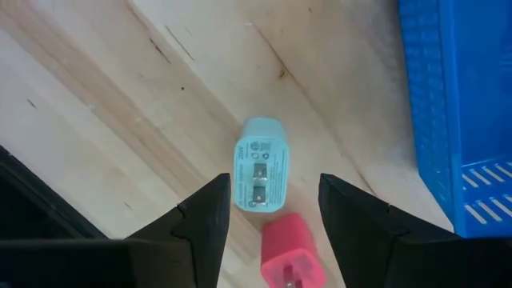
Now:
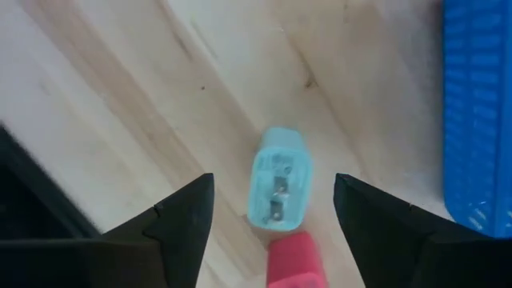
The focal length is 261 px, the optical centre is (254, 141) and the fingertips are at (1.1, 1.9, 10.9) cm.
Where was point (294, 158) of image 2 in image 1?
[270, 145]
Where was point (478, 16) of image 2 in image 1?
out of view
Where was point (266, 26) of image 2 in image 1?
[235, 23]
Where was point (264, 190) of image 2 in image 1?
[246, 176]
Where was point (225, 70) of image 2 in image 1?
[201, 69]
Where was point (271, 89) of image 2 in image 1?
[247, 82]
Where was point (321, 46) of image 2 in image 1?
[289, 37]
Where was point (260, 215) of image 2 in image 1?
[246, 199]
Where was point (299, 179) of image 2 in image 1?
[277, 163]
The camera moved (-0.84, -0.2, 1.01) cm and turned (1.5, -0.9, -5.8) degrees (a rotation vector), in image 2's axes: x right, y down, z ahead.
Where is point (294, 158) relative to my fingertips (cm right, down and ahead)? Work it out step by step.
Match in image 1: (270, 145)
Lens distortion: small
Without the rotation = (270, 145) rotated by (-1.5, 0.9, 5.8) degrees = (273, 154)
Parallax in x = 273 - 294 = -21 px
Pixels from centre = 273 - 254 = 19 px
Depth = (focal length · move right - pixels from centre · move ahead) / parallax = (261 · (-0.84) - 19 · 1.01) / (-21) = (-219.24 - 19.19) / (-21) = -238.43 / (-21) = 11.4 cm
Right of the camera = (x - centre x) · depth / focal length = (294 - 254) · 11.4 / 261 = 1.7 cm
Down from the camera = (y - centre y) · depth / focal length = (158 - 141) · 11.4 / 261 = 0.7 cm
From the fingertips = (right, down, depth) - fingertips = (1.7, 0.7, 11.4) - (1.1, 1.9, 10.9) = (0.6, -1.2, 0.5) cm
Is that point where the fingertips would close? maybe
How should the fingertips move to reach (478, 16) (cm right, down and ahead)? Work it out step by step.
Match in image 1: out of view, so can't triangulate
Estimated depth ≈ 10.4 cm
Right of the camera = (x - centre x) · depth / focal length = (478 - 254) · 10.4 / 261 = 8.9 cm
Down from the camera = (y - centre y) · depth / focal length = (16 - 141) · 10.4 / 261 = -5.0 cm
From the fingertips = (right, down, depth) - fingertips = (8.9, -5.0, 10.4) - (1.1, 1.9, 10.9) = (7.8, -6.9, -0.5) cm
Is that point where the fingertips would close? no
